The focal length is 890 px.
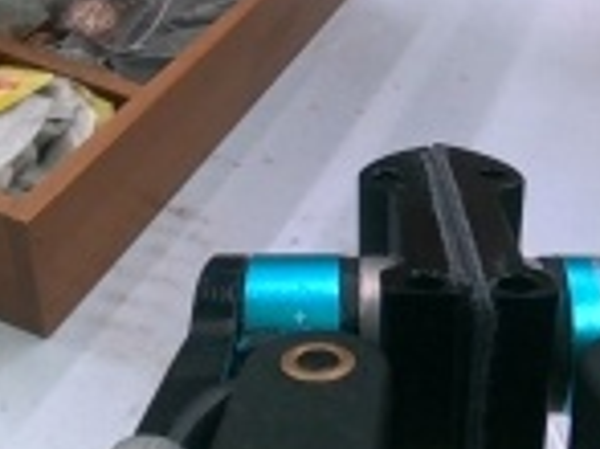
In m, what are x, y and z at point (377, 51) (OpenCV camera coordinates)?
(0.037, -0.081, 0.413)

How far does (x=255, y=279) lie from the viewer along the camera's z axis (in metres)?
0.093

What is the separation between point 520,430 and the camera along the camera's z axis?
0.089m

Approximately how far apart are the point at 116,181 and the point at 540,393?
0.213 meters

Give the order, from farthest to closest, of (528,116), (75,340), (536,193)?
(528,116) > (536,193) > (75,340)

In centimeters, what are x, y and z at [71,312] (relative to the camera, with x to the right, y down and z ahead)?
(-7.2, 2.8, 28.7)

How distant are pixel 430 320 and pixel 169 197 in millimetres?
248

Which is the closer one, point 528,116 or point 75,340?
point 75,340

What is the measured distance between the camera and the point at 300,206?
0.333 meters

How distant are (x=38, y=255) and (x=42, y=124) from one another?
1.77 inches

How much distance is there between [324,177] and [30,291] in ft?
0.413

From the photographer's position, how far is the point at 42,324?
0.900ft

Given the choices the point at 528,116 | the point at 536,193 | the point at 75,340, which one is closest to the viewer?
the point at 75,340

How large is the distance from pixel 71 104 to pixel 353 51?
16.4 centimetres

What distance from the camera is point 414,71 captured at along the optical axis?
404mm

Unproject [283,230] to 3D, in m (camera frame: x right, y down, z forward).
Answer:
(-0.005, 0.002, 0.322)

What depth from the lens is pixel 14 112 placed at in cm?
27.4

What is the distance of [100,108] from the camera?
284 mm

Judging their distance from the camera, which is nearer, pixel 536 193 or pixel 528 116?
pixel 536 193

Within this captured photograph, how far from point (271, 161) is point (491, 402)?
26.6cm

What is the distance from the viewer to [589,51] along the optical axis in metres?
0.433

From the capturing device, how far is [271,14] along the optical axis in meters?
0.355
